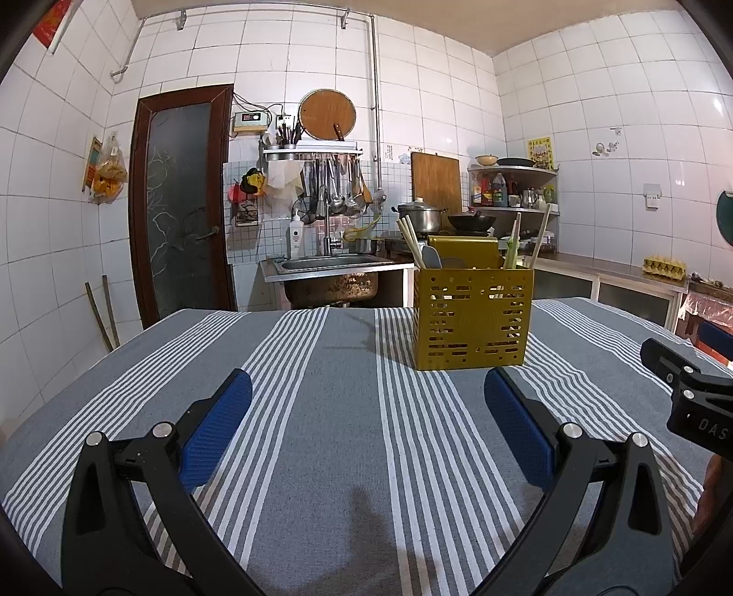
camera depth of point (x=507, y=276)	31.2 centimetres
depth reading for the sink	112.1 centimetres
grey spoon in view	YES
the yellow perforated utensil holder camera depth	32.6 centimetres
depth offset point (x=383, y=82) relative to point (x=160, y=203)	32.5 centimetres
